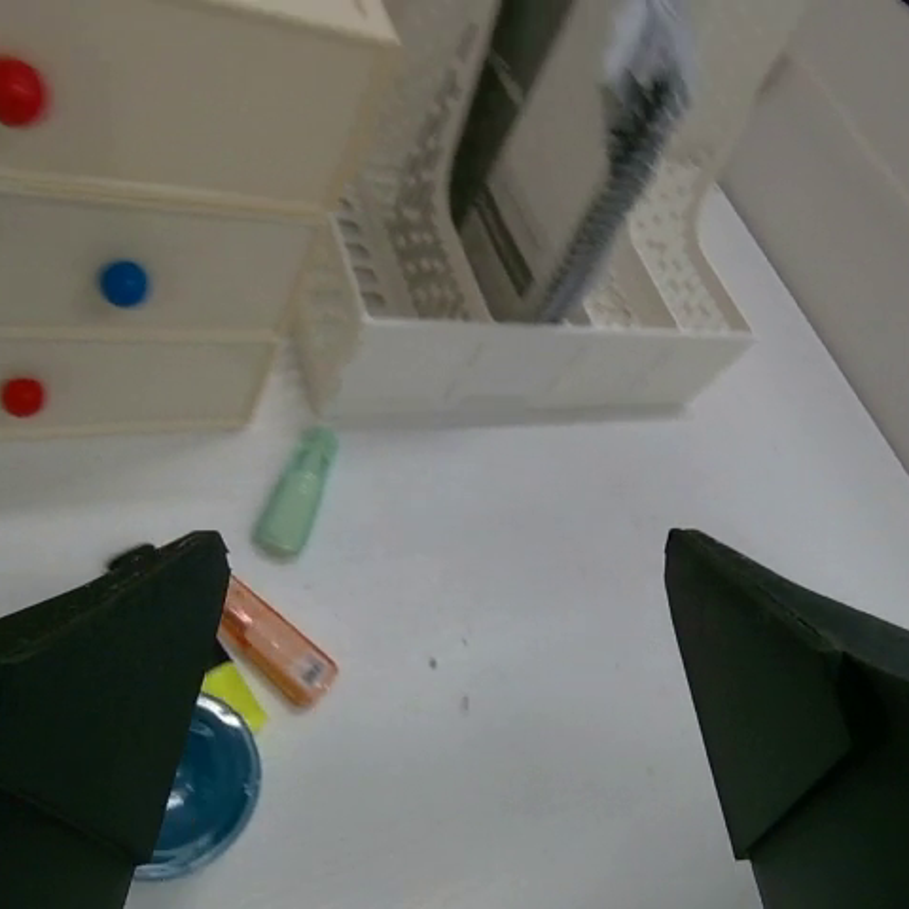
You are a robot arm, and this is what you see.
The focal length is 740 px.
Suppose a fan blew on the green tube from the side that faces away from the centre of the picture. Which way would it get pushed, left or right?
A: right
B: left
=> A
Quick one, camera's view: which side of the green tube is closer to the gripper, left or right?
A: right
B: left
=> A
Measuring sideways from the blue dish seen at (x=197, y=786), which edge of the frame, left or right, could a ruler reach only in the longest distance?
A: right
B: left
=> A
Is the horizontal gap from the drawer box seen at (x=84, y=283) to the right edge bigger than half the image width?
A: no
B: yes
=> B
